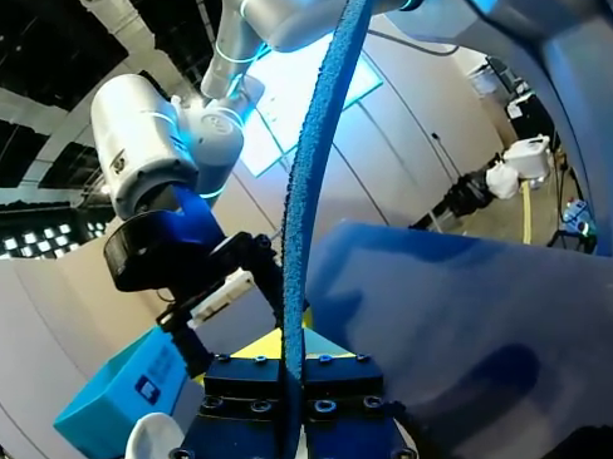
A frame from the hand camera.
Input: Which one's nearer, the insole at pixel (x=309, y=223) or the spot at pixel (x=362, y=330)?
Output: insole at pixel (x=309, y=223)
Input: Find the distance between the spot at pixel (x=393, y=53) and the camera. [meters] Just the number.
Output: 1.97
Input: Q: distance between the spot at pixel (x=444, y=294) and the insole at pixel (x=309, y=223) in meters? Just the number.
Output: 0.30
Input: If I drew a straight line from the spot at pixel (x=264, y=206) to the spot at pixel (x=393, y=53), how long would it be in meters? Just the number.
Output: 1.88
